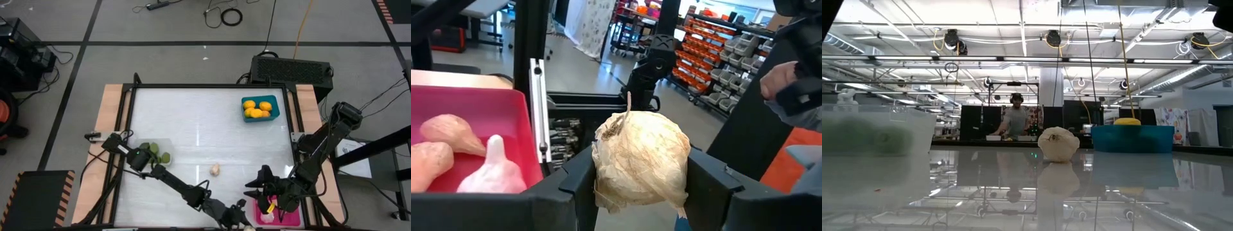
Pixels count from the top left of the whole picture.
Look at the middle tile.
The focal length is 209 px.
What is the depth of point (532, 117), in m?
0.28
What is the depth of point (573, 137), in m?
0.42
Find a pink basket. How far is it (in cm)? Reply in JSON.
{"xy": [475, 109], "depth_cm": 26.6}
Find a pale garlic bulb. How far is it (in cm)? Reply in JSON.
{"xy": [642, 160], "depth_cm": 8.0}
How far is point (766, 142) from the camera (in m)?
1.37
